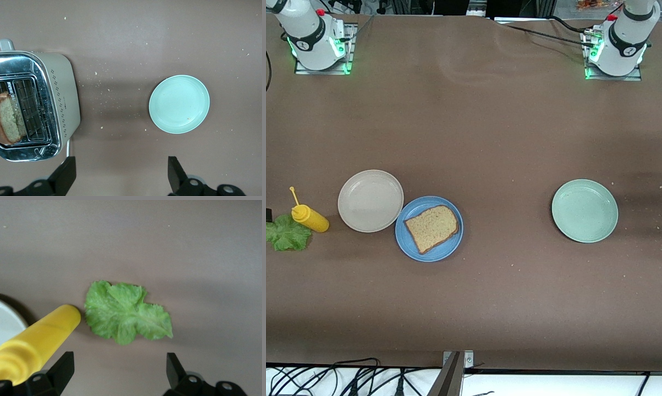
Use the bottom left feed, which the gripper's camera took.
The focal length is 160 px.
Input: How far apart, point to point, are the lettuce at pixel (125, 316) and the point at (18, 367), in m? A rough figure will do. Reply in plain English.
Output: Straight-line distance, the lettuce at pixel (125, 316) to the point at (18, 367): 0.16 m.
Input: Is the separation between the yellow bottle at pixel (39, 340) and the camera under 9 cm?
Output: no
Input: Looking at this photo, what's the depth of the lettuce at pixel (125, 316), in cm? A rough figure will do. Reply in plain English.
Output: The estimated depth of the lettuce at pixel (125, 316) from the camera is 28 cm.
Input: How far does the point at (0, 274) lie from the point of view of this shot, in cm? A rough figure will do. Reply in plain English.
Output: From the lens, the point at (0, 274) is about 28 cm away.
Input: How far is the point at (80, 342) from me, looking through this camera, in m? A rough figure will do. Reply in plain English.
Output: Looking through the camera, the point at (80, 342) is about 0.31 m away.
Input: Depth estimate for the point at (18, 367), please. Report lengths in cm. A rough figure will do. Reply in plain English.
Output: The point at (18, 367) is at a depth of 15 cm.
